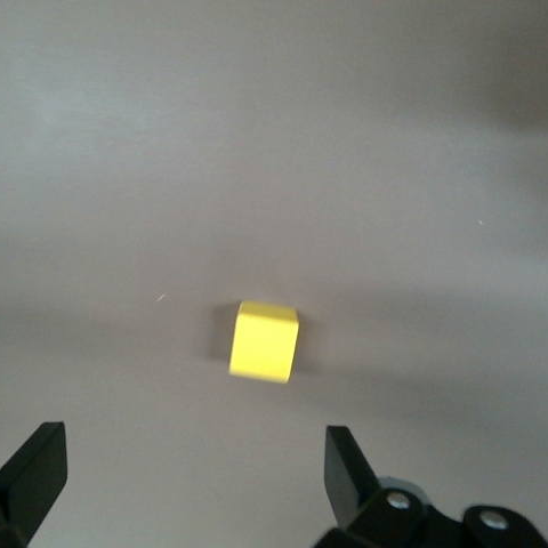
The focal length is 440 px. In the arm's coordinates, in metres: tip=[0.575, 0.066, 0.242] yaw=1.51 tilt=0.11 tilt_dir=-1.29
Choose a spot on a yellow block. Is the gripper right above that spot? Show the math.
Yellow block: at (265, 333)
Going straight down, the gripper lands at: (240, 306)
Offset right in the picture ≈ 0.022 m
Offset up in the picture ≈ -0.019 m
Picture right, in the arm's axes = (cos(yaw), sin(yaw)) = (cos(1.51), sin(1.51)) = (0.061, 0.998)
Picture up, in the arm's axes = (-sin(yaw), cos(yaw)) = (-0.998, 0.061)
Move = offset right × picture right + offset up × picture up = 0.022 × (0.061, 0.998) + (-0.019) × (-0.998, 0.061) = (0.020, 0.021) m
Target = tip + move = (0.575, 0.066) + (0.020, 0.021) = (0.595, 0.087) m
Length of the move = √(0.020² + 0.021²) = 0.029 m
Lined up (within 0.02 m)? 0.029 ≥ 0.02, so no
